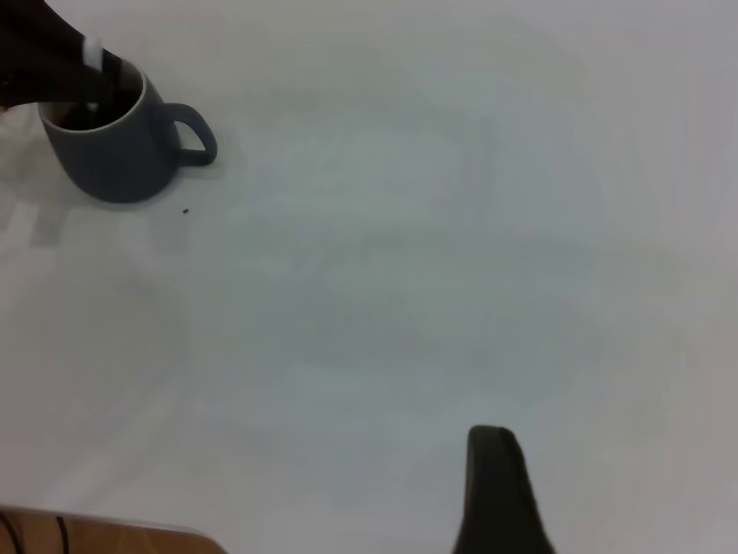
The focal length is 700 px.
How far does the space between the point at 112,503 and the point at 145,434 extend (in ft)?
0.161

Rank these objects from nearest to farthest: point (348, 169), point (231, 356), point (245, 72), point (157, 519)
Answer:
point (157, 519) < point (231, 356) < point (348, 169) < point (245, 72)

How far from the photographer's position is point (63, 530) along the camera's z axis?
1.526 feet

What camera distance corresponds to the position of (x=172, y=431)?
49.3 centimetres

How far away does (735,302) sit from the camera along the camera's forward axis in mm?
535

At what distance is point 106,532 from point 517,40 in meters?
0.550

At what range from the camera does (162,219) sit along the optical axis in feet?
1.908

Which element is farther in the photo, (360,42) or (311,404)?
(360,42)

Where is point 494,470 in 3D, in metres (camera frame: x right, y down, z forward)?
(0.020, 0.029, 0.108)

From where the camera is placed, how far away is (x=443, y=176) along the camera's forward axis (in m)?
0.599

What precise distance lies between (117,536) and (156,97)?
0.324m

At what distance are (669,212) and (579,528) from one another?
27.0cm

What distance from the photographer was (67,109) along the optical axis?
1.794 ft

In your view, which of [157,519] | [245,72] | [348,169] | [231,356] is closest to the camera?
[157,519]

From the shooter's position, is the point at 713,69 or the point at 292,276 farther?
the point at 713,69

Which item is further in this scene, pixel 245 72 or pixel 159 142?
pixel 245 72

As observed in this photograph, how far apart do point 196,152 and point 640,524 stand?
44.0 cm

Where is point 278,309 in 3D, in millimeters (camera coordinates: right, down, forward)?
(-65, 21, 538)

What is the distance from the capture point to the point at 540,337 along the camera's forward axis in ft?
1.717

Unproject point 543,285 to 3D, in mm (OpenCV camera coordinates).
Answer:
(140, 2, 545)

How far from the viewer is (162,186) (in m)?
0.590

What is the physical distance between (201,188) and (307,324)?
0.161m

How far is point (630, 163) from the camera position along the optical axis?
23.73 inches
